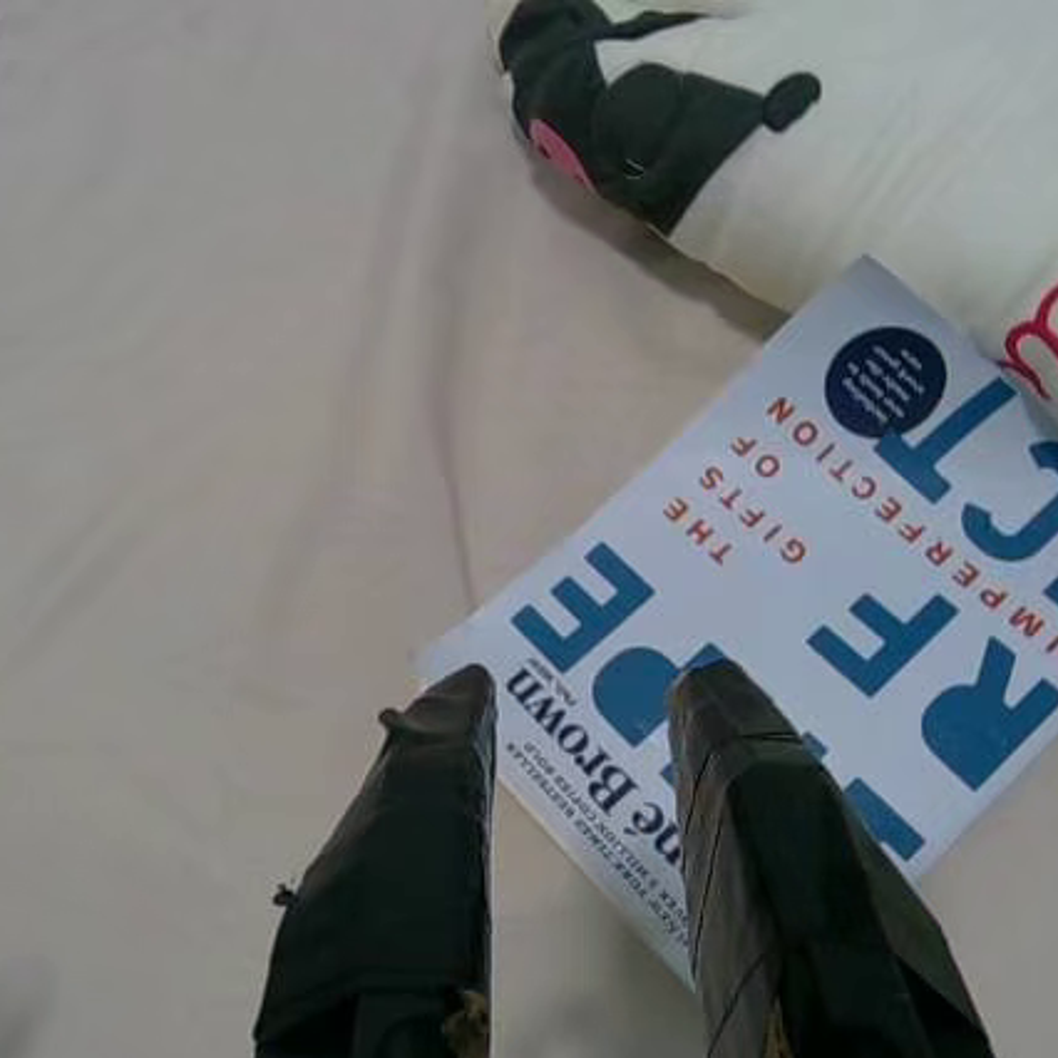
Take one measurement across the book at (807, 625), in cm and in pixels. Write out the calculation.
Physical size ~ 14.0 cm
Opposite edges: (657, 460), (978, 813)
Size in pixels = sqrt((978 - 657)**2 + (813 - 460)**2) = 477 px
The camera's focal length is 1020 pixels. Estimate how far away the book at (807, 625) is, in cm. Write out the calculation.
Distance from the camera = focal length * physical size / size in pixels = 1020 * 14.0 / 477 = 29.9 cm
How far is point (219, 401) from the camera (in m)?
0.428
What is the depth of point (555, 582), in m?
0.321
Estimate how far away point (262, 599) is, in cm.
37.4
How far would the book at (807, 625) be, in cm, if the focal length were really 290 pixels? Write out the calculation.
Distance from the camera = focal length * physical size / size in pixels = 290 * 14.0 / 477 = 8.5 cm
